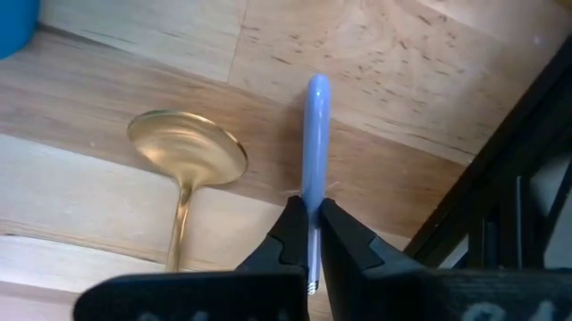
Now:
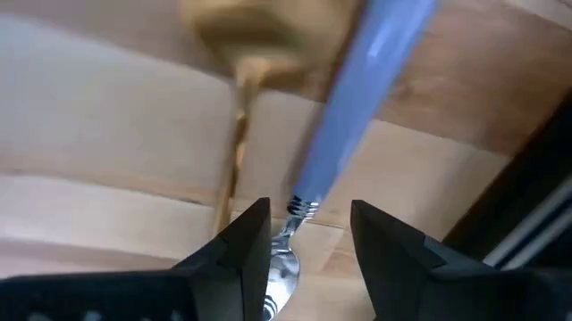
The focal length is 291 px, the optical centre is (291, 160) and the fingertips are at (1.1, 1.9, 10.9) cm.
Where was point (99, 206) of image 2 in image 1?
[74, 261]
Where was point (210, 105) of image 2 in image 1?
[159, 194]
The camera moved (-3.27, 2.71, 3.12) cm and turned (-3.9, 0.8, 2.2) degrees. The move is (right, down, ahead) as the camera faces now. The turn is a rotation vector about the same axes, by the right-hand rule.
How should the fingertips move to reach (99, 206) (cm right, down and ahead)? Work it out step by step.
Match in image 1: (74, 261)
Lens distortion: small
With the camera's turn undone = (74, 261) rotated by (3.9, -0.8, -2.2) degrees = (76, 248)
Parallax in y = 248 - 206 = 42 px
Pixels from centre = 248 - 160 = 88 px
Depth = (focal length · move down - pixels from centre · move ahead) / parallax = (291 · 2.71 - 88 · 3.12) / 42 = (788.61 - 274.56) / 42 = 514.05 / 42 = 12.2 cm
Right of the camera ≈ -8.2 cm
Down from the camera ≈ 2.0 cm
From the fingertips = (right, down, depth) - fingertips = (-8.2, 2.0, 12.2) - (1.1, 1.9, 10.9) = (-9.3, 0.1, 1.3) cm
Between the fingers? no
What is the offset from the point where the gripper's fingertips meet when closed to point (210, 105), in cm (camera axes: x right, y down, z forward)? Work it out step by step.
Match in image 1: (159, 194)
Lens distortion: small
With the camera's turn undone = (159, 194) rotated by (3.9, -0.8, -2.2) degrees = (156, 179)
Parallax in y = 179 - 105 = 74 px
Pixels from centre = 179 - 160 = 19 px
Depth = (focal length · move down - pixels from centre · move ahead) / parallax = (291 · 2.71 - 19 · 3.12) / 74 = (788.61 - 59.28) / 74 = 729.33 / 74 = 9.9 cm
Right of the camera = (x - centre x) · depth / focal length = (210 - 291) · 9.9 / 291 = -2.8 cm
Down from the camera = (y - centre y) · depth / focal length = (105 - 160) · 9.9 / 291 = -1.9 cm
From the fingertips = (right, down, depth) - fingertips = (-2.8, -1.9, 9.9) - (1.1, 1.9, 10.9) = (-3.9, -3.8, -1.0) cm
Between the fingers? no
